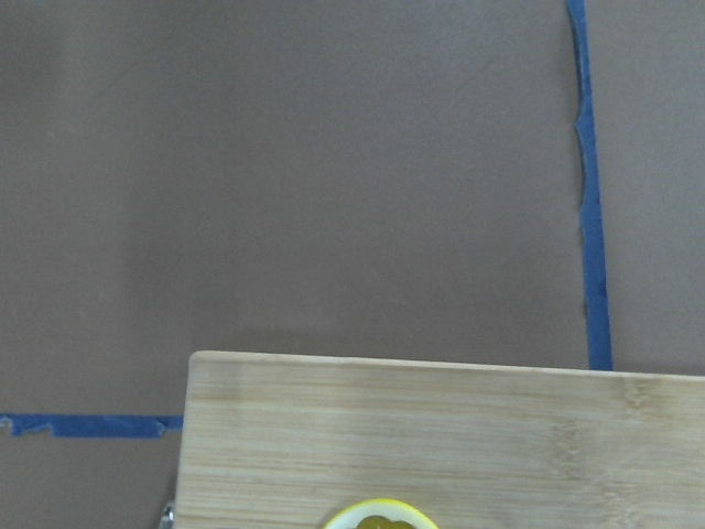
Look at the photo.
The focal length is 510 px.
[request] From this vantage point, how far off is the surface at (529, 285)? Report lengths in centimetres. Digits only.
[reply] 23.5
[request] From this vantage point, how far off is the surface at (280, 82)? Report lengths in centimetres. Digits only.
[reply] 25.6
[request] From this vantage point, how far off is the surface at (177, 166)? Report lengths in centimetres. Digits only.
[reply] 25.1
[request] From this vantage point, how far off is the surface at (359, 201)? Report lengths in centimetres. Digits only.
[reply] 24.5
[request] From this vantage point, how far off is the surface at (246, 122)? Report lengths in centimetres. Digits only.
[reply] 25.3
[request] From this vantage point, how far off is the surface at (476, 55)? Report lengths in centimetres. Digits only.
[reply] 25.4
